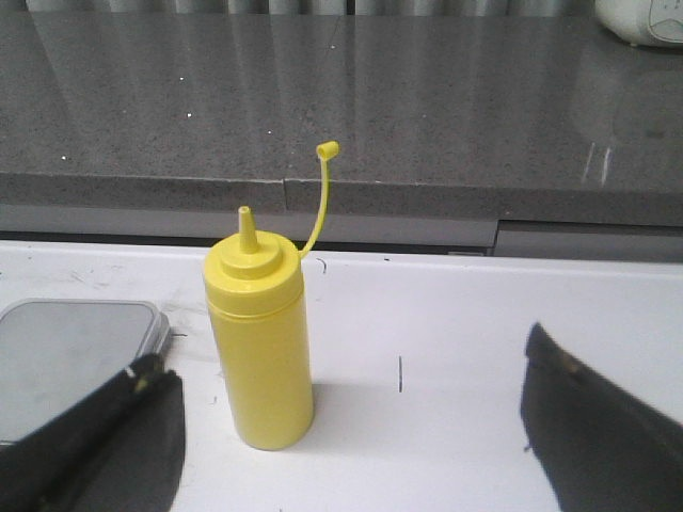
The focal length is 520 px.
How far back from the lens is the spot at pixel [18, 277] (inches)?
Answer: 22.2 inches.
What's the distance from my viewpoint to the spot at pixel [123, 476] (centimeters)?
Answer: 9.0 centimeters.
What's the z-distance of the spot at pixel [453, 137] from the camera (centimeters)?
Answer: 60.0 centimeters.
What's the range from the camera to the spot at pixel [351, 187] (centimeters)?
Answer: 52.8 centimeters.
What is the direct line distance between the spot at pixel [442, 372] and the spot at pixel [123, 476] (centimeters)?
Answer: 39.2 centimeters.
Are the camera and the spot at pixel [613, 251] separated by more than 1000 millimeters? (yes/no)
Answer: No.
